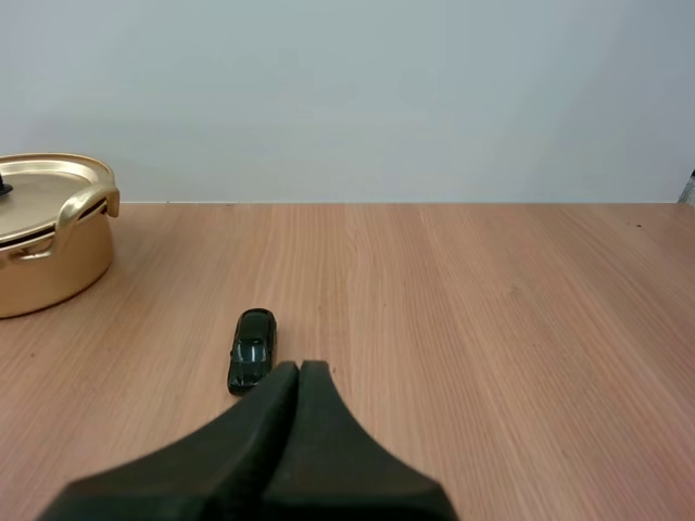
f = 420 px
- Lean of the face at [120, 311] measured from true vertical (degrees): 90°
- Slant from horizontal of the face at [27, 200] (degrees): 5°
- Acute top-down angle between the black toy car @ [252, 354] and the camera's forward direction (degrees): 2°
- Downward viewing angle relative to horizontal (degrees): 34°
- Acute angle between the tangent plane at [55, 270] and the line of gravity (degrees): 14°
